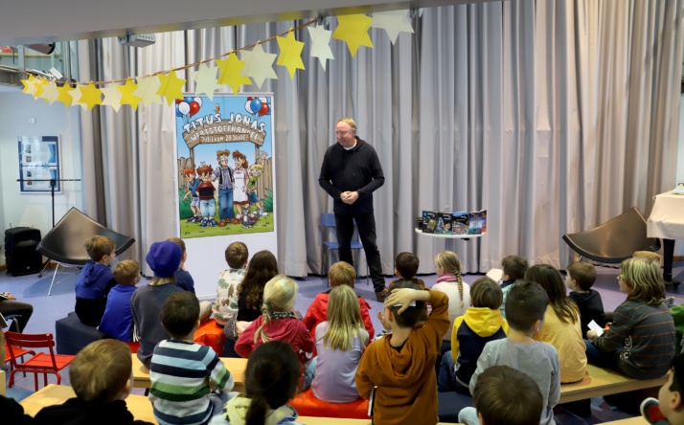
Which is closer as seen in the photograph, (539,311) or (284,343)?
(284,343)

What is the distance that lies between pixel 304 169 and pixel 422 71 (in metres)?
1.68

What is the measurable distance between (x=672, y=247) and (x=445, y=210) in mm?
2294

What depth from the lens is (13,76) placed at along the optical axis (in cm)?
632

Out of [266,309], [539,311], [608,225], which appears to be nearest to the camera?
[539,311]

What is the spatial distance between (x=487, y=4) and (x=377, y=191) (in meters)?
2.31

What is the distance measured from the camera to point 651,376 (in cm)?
323

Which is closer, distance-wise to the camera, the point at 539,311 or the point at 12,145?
the point at 539,311

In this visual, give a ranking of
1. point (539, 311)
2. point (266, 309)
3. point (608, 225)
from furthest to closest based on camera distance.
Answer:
1. point (608, 225)
2. point (266, 309)
3. point (539, 311)

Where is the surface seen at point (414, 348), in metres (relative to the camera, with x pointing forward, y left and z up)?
(2.34, -0.27, -0.51)

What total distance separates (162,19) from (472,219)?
3639 mm

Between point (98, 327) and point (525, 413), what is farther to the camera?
point (98, 327)

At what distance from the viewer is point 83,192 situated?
7137 mm

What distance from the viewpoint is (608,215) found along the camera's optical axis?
7145 mm

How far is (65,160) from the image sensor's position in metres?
7.46

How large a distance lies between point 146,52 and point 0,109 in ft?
6.95

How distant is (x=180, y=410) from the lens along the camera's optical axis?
250 centimetres

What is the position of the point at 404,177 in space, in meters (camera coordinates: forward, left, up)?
(6.83, -0.69, 0.38)

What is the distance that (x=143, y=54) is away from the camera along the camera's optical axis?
676 centimetres

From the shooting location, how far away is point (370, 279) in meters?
6.75

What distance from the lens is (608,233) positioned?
672 cm

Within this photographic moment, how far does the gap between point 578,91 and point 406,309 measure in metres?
5.49

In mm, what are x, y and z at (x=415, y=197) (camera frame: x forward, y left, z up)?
(7043, -827, 167)
